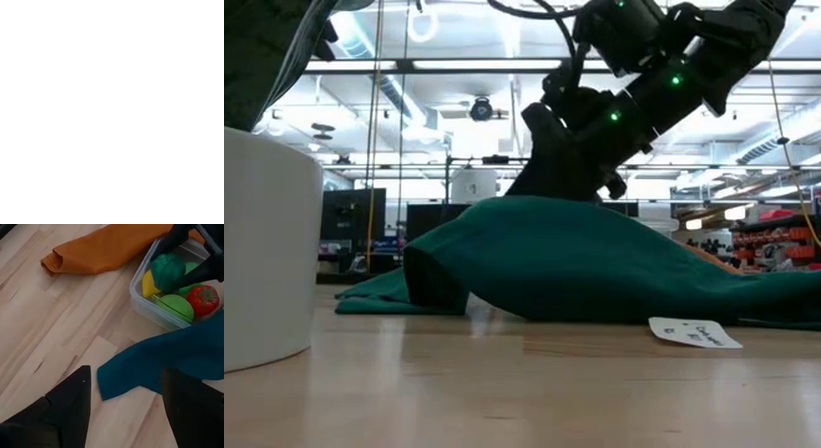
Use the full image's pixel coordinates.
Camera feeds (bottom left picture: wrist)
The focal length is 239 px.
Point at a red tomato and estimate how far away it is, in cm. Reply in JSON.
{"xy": [203, 300], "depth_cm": 41.6}
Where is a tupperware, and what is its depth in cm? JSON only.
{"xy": [144, 302], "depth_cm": 37.2}
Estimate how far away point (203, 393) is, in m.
0.076
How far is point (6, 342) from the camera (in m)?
0.384
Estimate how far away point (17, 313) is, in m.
0.404
